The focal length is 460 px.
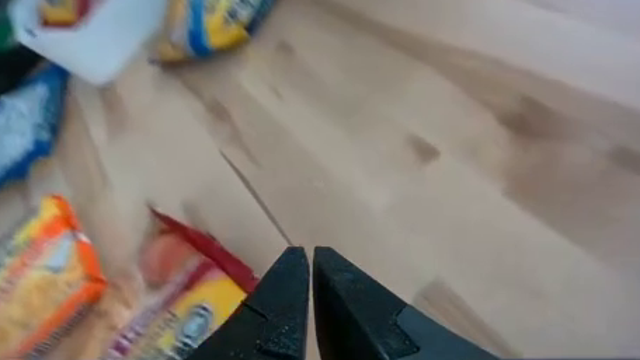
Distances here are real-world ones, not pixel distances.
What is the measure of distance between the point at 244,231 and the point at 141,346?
83mm

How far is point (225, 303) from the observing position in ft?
0.709

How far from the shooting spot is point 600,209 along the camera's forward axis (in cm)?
18.5

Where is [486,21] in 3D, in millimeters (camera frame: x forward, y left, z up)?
(253, -87, 84)

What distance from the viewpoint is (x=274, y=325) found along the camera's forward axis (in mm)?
66

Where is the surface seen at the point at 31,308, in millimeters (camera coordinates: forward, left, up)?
(287, 195, -88)

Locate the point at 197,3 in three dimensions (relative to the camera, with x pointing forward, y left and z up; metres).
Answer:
(0.350, 0.096, 0.137)

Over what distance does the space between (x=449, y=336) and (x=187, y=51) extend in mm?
337

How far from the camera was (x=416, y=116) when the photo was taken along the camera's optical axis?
245mm

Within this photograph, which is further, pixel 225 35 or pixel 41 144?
pixel 41 144

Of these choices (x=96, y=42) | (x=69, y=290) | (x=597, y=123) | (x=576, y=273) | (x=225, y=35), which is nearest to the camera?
(x=576, y=273)

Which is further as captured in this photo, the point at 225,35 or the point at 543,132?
the point at 225,35

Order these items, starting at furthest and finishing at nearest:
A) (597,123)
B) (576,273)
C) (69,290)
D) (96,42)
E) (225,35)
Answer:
(96,42) → (225,35) → (69,290) → (597,123) → (576,273)

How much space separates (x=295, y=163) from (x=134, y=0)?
258mm

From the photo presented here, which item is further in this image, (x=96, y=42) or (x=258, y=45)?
(x=96, y=42)

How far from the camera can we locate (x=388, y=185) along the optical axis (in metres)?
0.233

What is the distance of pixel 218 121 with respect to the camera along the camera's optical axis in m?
0.324

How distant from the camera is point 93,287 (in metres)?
0.284

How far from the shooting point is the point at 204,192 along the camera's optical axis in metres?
0.295

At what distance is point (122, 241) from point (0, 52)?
40.5cm

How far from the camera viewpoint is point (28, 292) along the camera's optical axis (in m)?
0.293

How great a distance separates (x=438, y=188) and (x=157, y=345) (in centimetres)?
15.9

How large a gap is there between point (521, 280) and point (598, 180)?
5.0 centimetres
